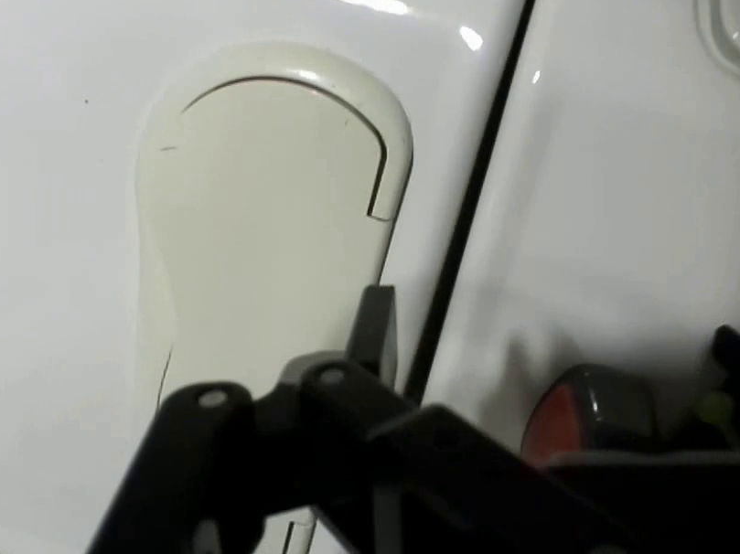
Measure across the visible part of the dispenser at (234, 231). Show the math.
Physical span ≈ 13.7 cm
Edges: (140, 231), (391, 231)
Span in the image = 391 − 140 = 251 px
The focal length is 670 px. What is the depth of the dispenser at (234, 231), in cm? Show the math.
Depth = focal length × physical span / span in the image = 670 × 13.7 / 251 = 36.6 cm
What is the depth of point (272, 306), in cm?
36.5
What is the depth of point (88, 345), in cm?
40.6
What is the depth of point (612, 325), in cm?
35.9
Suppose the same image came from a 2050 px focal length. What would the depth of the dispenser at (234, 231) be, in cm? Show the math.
Depth = focal length × physical span / span in the image = 2050 × 13.7 / 251 = 111.9 cm
